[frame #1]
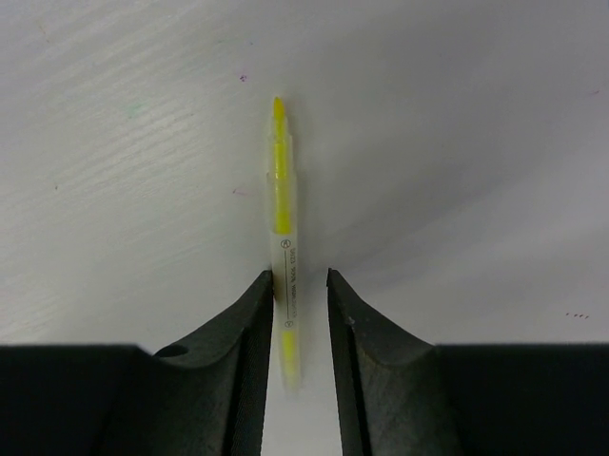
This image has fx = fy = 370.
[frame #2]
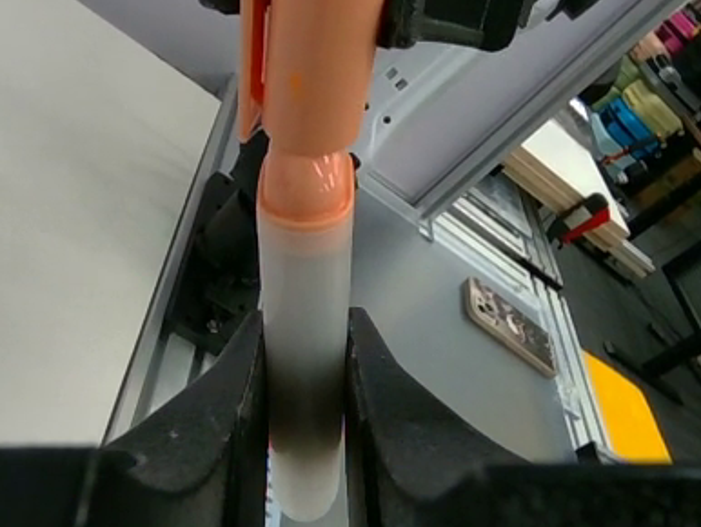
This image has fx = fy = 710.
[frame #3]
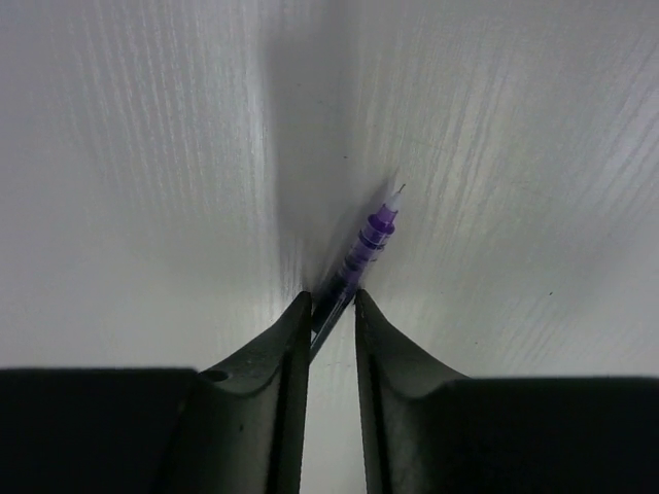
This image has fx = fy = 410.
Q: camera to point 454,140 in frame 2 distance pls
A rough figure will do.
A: 861 mm
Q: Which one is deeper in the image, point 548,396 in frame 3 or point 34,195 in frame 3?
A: Point 34,195 in frame 3
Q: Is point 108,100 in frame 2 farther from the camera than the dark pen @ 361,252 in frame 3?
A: Yes
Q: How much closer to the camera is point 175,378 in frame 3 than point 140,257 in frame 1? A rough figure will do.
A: 103 mm
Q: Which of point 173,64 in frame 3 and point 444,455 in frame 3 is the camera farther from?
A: Point 173,64 in frame 3
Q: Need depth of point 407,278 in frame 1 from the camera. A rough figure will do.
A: 159 mm
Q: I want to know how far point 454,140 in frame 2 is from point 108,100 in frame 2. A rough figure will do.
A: 416 mm
